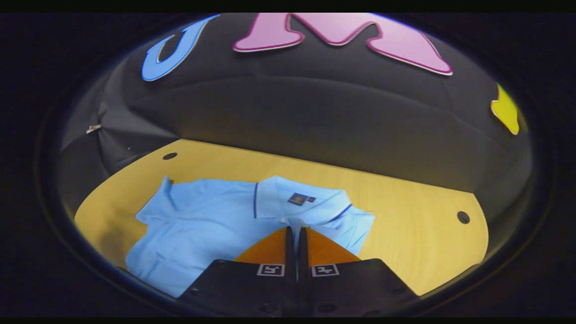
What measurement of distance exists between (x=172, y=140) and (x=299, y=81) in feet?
1.977

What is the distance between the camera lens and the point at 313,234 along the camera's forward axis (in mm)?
118

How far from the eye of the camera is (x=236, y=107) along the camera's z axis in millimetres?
310

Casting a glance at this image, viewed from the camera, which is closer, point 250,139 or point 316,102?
point 316,102

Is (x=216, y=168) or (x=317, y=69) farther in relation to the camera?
(x=216, y=168)

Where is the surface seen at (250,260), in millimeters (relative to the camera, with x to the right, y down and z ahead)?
(-25, 70, 73)

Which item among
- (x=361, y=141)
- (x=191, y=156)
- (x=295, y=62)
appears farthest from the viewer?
(x=191, y=156)

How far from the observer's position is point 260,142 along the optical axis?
392 mm

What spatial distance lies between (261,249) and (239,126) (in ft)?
1.114

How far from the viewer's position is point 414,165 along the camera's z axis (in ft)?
0.882

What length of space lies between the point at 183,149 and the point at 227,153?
0.190 meters

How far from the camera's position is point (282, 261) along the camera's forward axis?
2.91 inches

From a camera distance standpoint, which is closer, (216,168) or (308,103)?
(308,103)

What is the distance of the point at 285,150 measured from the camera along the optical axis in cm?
38.8

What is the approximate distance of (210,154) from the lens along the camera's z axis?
1.352 feet

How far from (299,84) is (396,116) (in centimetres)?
18.6

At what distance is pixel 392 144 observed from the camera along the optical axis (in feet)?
0.846

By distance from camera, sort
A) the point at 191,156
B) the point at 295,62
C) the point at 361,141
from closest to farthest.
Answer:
the point at 295,62, the point at 361,141, the point at 191,156

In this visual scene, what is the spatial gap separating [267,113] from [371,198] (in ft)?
1.013

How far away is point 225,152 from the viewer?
428 mm

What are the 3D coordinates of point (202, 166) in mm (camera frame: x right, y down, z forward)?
(-229, 10, 356)

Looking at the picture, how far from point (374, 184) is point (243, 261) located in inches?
13.87

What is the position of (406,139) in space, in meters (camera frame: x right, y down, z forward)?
(0.243, -0.061, 0.230)
